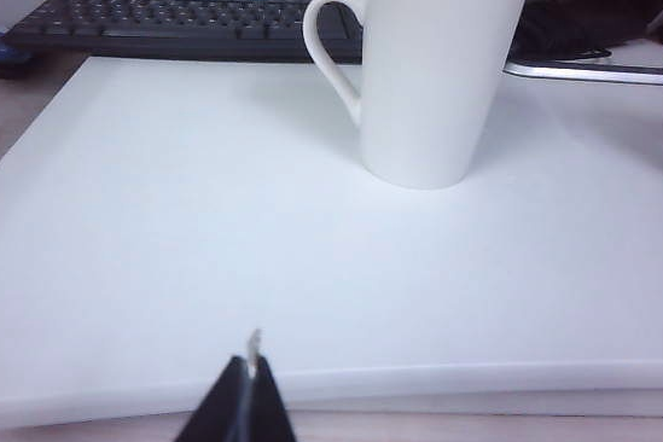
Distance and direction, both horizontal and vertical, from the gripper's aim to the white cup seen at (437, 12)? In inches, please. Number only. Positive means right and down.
2.8, -0.4
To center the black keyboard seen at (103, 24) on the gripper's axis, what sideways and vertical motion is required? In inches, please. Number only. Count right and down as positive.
-6.5, 1.9
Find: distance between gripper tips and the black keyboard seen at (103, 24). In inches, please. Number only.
16.9
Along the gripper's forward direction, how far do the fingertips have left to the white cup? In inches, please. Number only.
8.0
